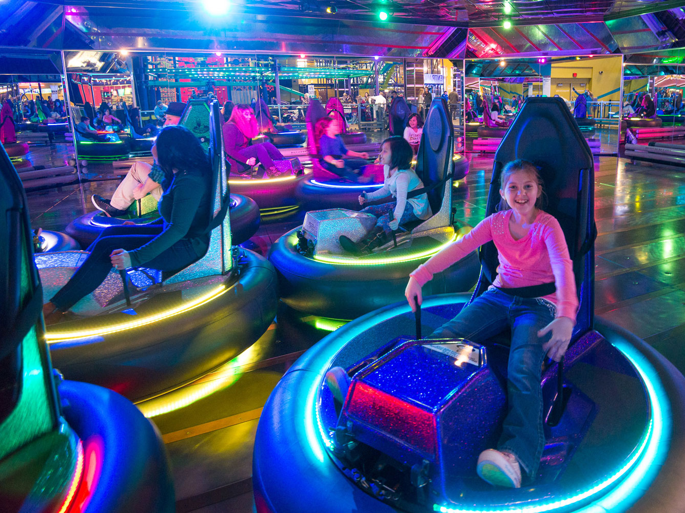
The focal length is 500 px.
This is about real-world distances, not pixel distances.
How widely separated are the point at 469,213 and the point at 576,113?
23.8 feet

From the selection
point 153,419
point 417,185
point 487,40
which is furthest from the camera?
point 487,40

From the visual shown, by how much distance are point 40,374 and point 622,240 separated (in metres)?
4.01

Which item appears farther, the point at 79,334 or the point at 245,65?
the point at 245,65

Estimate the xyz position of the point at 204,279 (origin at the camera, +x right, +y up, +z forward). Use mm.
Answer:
(-636, -107, 2323)

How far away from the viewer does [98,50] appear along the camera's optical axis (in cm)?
695

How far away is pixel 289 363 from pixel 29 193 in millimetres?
6015

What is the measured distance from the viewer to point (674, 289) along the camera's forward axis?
2875 mm

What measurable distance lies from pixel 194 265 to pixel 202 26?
20.7ft

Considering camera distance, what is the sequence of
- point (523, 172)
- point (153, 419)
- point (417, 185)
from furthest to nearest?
point (417, 185)
point (153, 419)
point (523, 172)

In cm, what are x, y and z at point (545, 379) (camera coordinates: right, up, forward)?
(57, -35, 139)

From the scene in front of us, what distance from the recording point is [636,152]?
792cm

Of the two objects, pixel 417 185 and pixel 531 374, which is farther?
pixel 417 185

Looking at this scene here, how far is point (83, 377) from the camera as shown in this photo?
70.9 inches

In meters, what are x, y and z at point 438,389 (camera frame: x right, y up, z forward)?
(0.20, -0.28, 1.04)

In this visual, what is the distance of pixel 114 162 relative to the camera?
8.03m

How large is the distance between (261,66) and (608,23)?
595 cm

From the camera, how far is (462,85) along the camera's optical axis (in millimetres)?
9694

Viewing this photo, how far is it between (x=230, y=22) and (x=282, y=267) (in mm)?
6228

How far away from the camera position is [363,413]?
111 centimetres

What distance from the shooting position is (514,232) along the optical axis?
1.51 m

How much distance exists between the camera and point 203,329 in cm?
202

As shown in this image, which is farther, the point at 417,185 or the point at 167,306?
the point at 417,185
